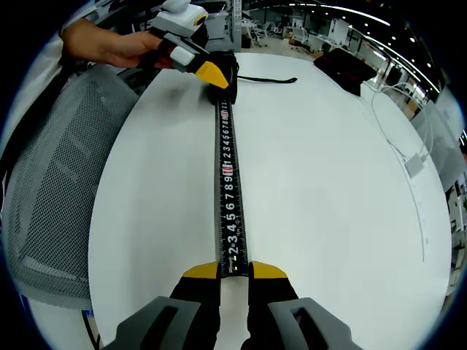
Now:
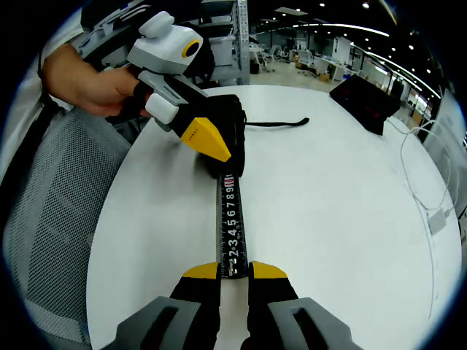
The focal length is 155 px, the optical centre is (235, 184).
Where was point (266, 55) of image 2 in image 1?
[259, 30]
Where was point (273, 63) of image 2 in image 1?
[266, 39]
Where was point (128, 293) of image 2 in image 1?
[137, 199]
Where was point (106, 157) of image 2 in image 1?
[118, 106]
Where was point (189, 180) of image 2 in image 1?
[195, 110]
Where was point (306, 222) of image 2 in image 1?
[287, 135]
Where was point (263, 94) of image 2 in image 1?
[253, 59]
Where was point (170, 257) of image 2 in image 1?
[181, 159]
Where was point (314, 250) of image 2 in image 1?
[296, 153]
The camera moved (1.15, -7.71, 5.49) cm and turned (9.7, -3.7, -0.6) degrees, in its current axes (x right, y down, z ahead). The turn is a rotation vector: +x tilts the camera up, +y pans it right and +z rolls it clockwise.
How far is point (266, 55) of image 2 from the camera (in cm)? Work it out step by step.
Match in image 1: (259, 30)
Lens distortion: too large to triangulate
Estimated depth ~ 352.1 cm
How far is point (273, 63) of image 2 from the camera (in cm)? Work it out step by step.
Match in image 1: (266, 39)
Lens distortion: too large to triangulate
Estimated depth ~ 346.1 cm
